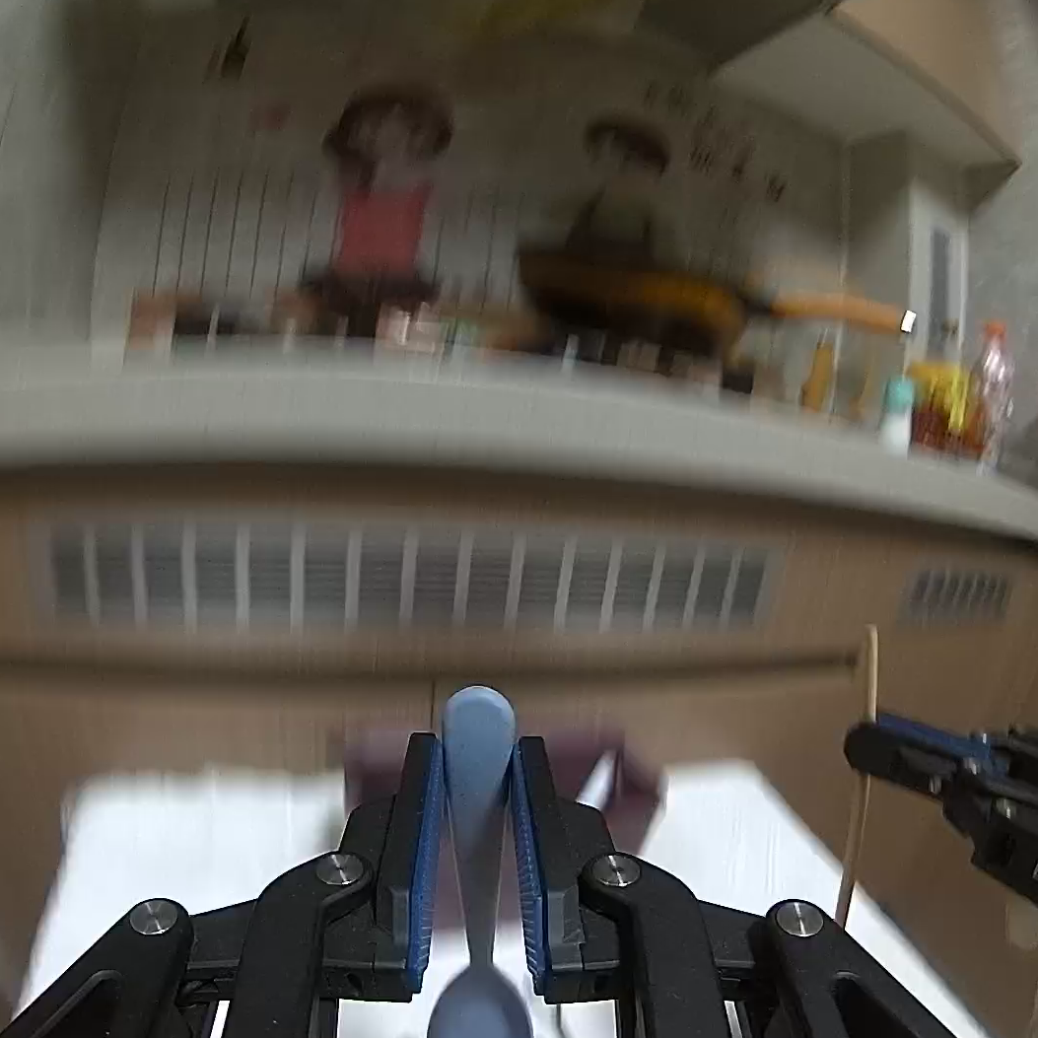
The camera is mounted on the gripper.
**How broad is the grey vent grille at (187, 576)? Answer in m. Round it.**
0.07

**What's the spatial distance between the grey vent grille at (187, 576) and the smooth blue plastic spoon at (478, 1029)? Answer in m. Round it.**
0.34

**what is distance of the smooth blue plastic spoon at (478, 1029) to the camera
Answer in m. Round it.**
0.13

